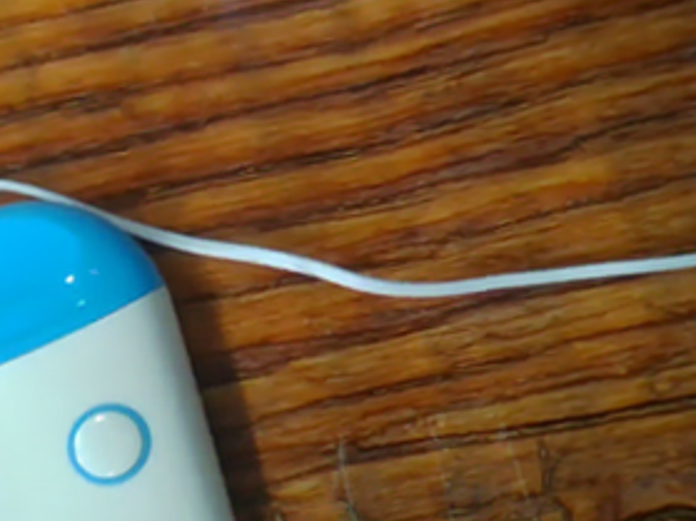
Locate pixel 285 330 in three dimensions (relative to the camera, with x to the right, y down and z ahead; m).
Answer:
(-0.022, 0.024, 0.395)

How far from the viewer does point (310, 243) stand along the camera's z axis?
15.54 inches

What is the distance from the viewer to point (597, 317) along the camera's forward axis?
389 millimetres

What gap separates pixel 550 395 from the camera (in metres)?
0.389

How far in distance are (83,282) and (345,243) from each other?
0.090 meters

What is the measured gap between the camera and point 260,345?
0.396 metres

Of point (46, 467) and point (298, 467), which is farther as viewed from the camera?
point (298, 467)

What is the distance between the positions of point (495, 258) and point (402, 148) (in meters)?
0.050

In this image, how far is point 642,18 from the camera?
386 millimetres

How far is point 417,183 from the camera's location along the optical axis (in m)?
0.392

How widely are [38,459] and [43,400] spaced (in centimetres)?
1.9

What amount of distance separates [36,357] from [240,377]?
70 millimetres

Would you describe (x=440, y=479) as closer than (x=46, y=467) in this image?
No

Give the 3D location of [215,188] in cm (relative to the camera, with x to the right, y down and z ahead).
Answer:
(-4.7, -2.5, 39.7)

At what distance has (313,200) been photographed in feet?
1.294

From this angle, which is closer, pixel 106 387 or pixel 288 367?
pixel 106 387

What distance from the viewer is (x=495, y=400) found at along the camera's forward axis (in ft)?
1.283
